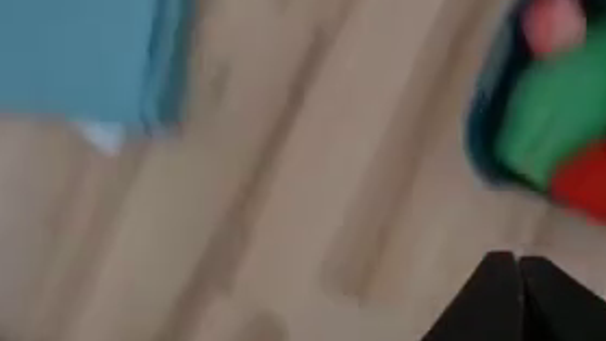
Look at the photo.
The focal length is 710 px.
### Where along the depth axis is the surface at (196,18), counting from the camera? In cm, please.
39.3 cm.

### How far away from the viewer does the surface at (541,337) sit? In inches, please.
3.1 in.

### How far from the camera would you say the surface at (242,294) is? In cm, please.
40.1 cm.

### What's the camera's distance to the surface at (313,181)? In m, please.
0.382 m.

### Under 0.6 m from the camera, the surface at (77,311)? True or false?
True.

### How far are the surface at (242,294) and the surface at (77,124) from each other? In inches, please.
5.1 in.

